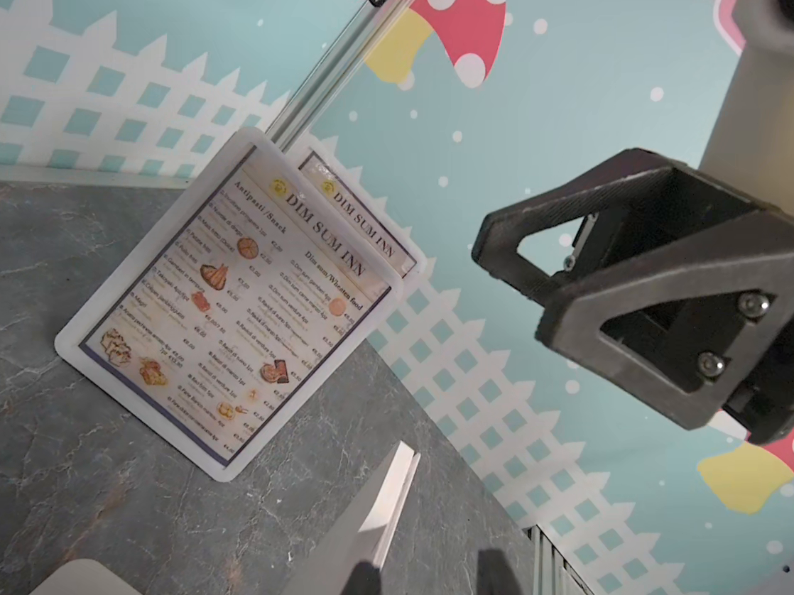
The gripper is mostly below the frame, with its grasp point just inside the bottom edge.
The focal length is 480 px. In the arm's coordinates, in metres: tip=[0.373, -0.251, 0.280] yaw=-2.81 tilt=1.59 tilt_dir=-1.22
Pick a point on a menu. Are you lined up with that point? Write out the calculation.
Menu: at (258, 289)
Going straight down, the gripper lands: below the picture
Gap right in the picture ≈ -0.054 m
Gap up in the picture ≈ 0.281 m
Picture right, in the arm's axes = (cos(yaw), sin(yaw)) = (cos(-2.81), sin(-2.81)) = (-0.946, -0.326)
Picture up, in the arm's axes = (-sin(yaw), cos(yaw)) = (0.326, -0.946)
Move = gap right · picture right + gap up · picture up = -0.054 · (-0.946, -0.326) + 0.281 · (0.326, -0.946) = (0.143, -0.248) m
New position = tip + move = (0.373, -0.251) + (0.143, -0.248) = (0.516, -0.499) m
Length of the move = √(0.143² + (-0.248)²) = 0.286 m
Lined up (within 0.02 m)? 0.286 ≥ 0.02, so no
